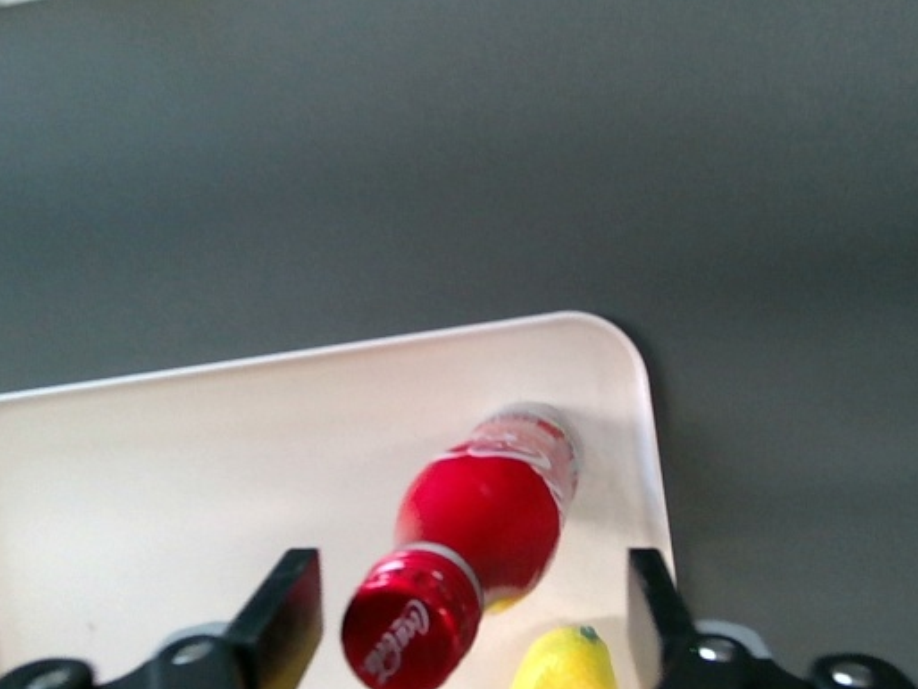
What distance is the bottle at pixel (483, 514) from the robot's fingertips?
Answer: about 2.2 cm
